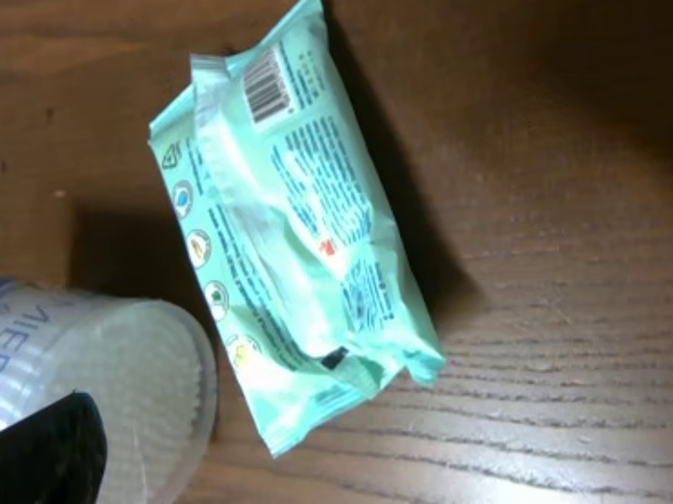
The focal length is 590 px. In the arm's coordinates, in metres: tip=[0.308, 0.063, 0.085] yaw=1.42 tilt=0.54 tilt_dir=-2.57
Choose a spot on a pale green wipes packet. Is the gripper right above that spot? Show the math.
Pale green wipes packet: pixel (268, 168)
Going straight down, the gripper lands at: (505, 331)
Offset right in the picture ≈ -0.069 m
Offset up in the picture ≈ 0.050 m
Picture right, in the arm's axes = (cos(yaw), sin(yaw)) = (cos(1.42), sin(1.42)) = (0.150, 0.989)
Picture up, in the arm's axes = (-sin(yaw), cos(yaw)) = (-0.989, 0.150)
Move = offset right × picture right + offset up × picture up = -0.069 × (0.150, 0.989) + 0.050 × (-0.989, 0.150) = (-0.060, -0.061) m
Goal = tip + move = (0.308, 0.063) + (-0.060, -0.061) = (0.248, 0.002) m
Distance to move = √((-0.060)² + (-0.061)²) = 0.086 m
Lined up (within 0.02 m)? 0.086 ≥ 0.02, so no
